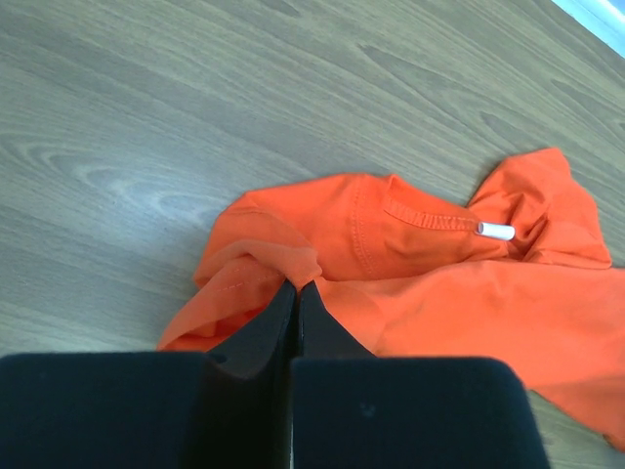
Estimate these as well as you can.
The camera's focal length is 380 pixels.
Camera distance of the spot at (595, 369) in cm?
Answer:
It's about 33.4 cm away.
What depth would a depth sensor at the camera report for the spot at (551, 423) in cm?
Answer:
It's 35.3 cm away.
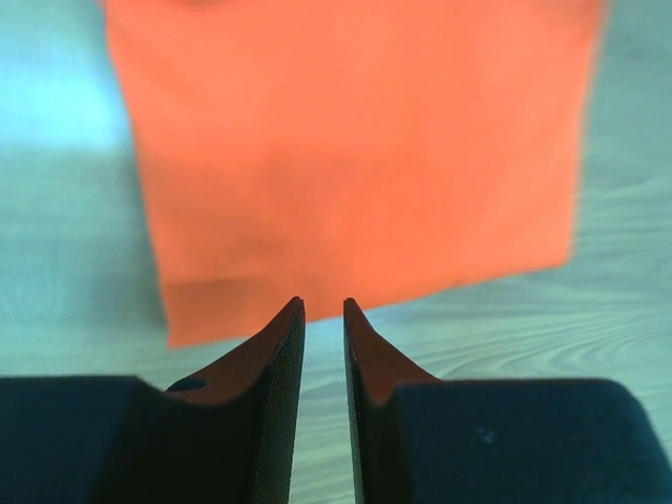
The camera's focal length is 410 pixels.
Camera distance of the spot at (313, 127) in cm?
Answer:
It's about 18.8 cm away.
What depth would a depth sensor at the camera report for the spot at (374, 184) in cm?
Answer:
It's 20.6 cm away.
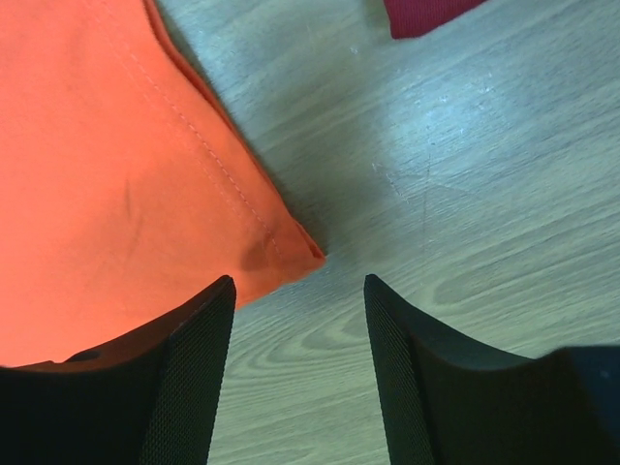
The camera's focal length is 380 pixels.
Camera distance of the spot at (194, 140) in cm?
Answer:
It's about 13.8 cm away.
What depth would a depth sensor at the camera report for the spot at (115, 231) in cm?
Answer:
It's 15.7 cm away.
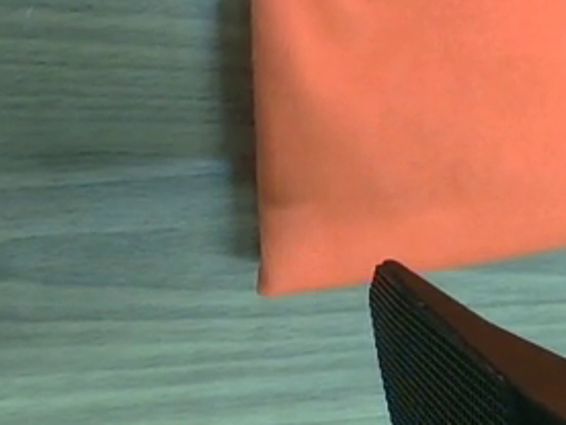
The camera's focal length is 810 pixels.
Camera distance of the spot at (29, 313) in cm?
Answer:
It's about 18.2 cm away.
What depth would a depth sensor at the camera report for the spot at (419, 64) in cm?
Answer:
It's 16.9 cm away.
